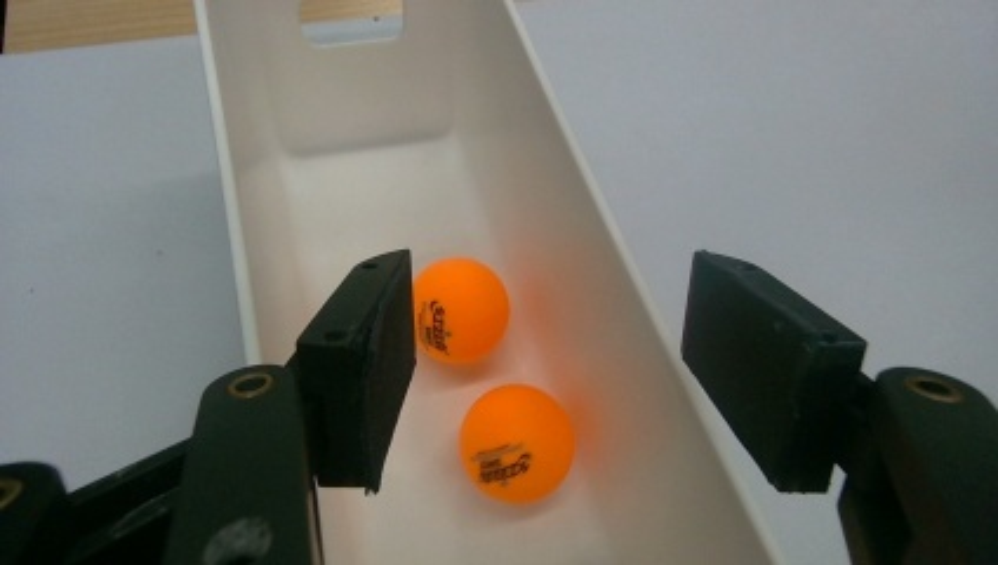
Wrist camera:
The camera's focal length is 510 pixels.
front-most of the long white bin, the ball at (519, 436): ball
the ball at (519, 436) width estimate (centimetres): 3.9
